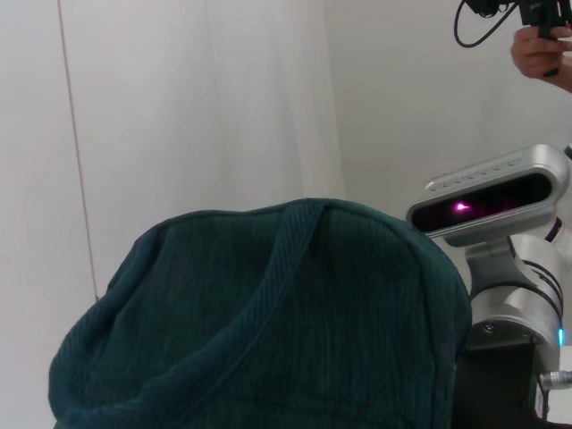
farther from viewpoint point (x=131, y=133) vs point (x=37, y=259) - point (x=131, y=133)
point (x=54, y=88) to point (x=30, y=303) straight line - 23.1 centimeters
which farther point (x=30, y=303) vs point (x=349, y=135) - point (x=349, y=135)
